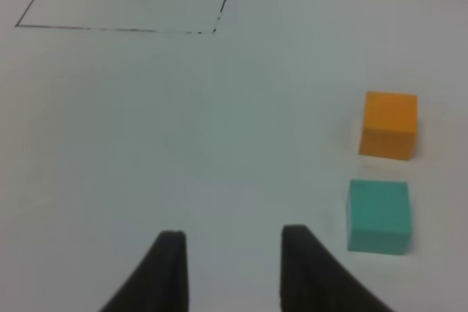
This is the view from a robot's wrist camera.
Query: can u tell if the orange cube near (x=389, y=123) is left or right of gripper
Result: right
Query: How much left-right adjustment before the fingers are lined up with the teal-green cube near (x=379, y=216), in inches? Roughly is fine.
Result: right: 5 in
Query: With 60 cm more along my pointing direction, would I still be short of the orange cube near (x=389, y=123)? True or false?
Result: false
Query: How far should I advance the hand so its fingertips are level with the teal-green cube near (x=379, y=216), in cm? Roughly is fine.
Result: around 19 cm
